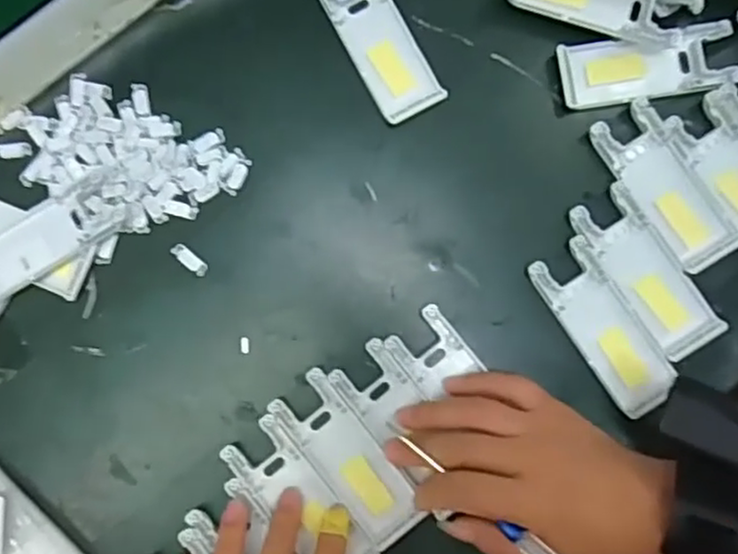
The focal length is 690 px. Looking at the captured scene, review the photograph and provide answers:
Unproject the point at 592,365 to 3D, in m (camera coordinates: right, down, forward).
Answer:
(0.132, 0.053, 0.425)

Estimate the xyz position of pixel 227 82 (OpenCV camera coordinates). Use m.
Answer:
(-0.090, -0.122, 0.426)

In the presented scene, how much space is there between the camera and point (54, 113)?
41.7 cm

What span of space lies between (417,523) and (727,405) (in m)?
0.177

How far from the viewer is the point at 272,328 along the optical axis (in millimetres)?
423

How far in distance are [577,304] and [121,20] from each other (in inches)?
13.08

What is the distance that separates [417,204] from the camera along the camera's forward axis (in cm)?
42.9

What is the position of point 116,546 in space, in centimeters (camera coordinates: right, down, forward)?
(-15.1, 16.1, 40.7)

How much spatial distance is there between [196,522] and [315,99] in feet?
0.873

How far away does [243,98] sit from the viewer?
1.401 ft

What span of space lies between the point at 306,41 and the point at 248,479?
0.271m

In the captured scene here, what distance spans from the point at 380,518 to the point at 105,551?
16.5 cm

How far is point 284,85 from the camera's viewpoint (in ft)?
1.405

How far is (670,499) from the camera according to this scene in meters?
0.370

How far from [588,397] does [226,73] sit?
11.71 inches

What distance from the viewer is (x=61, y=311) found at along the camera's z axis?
41.3 cm

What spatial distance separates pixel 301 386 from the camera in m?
0.419

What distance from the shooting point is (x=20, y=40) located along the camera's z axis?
0.414m
